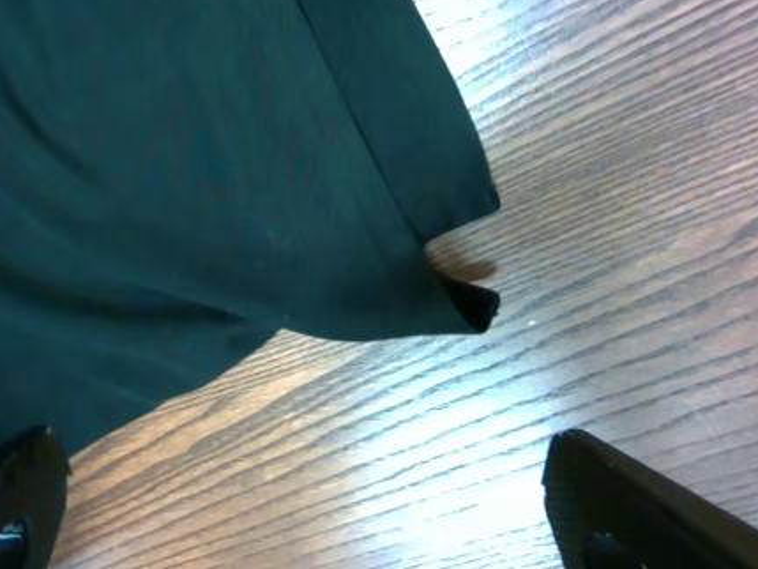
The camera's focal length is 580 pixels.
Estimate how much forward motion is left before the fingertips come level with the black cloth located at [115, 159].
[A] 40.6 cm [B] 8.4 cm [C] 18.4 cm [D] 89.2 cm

[C]

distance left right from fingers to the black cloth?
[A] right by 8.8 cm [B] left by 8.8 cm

[B]

